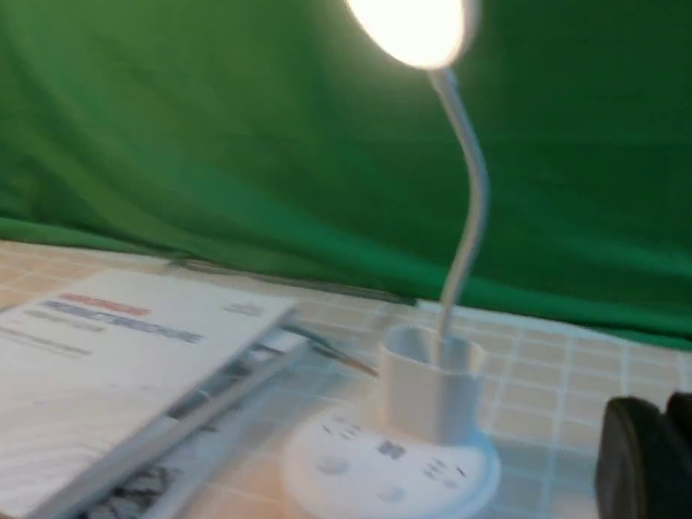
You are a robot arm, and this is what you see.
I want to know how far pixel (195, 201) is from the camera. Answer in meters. 0.742
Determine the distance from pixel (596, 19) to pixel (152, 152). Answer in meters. 0.464
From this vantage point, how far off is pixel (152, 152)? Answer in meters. 0.751
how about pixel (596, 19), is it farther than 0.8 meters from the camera Nope
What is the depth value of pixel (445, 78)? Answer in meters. 0.364
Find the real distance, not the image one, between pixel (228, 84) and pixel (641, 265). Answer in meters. 0.438
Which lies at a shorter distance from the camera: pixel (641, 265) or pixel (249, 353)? pixel (249, 353)
